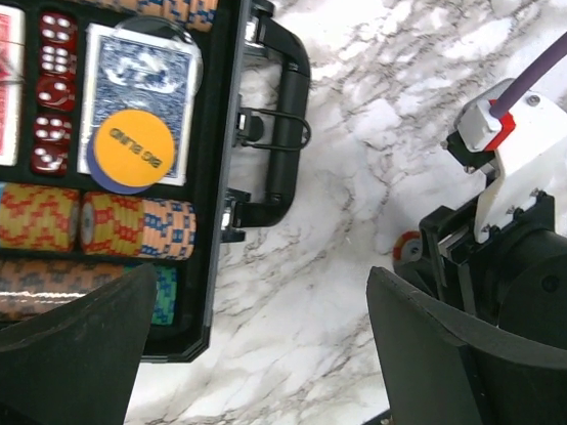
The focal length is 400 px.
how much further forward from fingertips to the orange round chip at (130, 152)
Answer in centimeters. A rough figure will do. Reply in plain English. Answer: Moving straight along its axis, the tool tip reaches the level of the orange round chip at (130, 152) after 11cm.
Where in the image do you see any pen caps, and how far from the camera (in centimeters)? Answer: I can't see the pen caps here.
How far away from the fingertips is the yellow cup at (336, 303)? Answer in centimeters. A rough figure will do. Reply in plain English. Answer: There isn't a yellow cup in this view.
